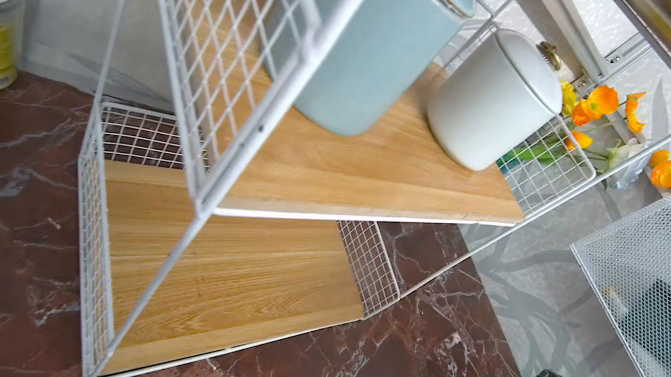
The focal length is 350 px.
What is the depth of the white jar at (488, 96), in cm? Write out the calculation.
Real span ≈ 7.2 cm
Endpoints: (462, 63), (523, 140)
Span in pixels = √((523 - 462)² + (140 - 63)²) = 98 px
Distance = focal length · real span / span in pixels = 350 · 7.2 / 98 = 25.7 cm
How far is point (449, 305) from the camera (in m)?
0.648
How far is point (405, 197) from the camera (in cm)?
21.2
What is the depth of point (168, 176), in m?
0.375
